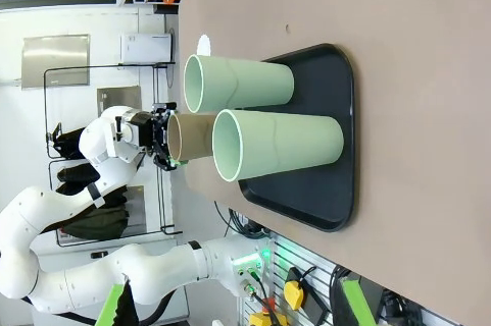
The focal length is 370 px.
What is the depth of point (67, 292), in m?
0.875
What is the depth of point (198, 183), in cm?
104.4
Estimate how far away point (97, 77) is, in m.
3.841
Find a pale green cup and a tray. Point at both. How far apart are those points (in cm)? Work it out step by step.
Pale green cup: at (254, 143), depth: about 41.1 cm
Tray: at (315, 197), depth: about 55.0 cm
Offset across the image: about 12.3 cm
Depth offset = 55.0 - 41.1 = 13.9 cm
Distance = sqrt(offset across the image^2 + depth offset^2) = sqrt(12.3^2 + 13.9^2) = 18.6 cm
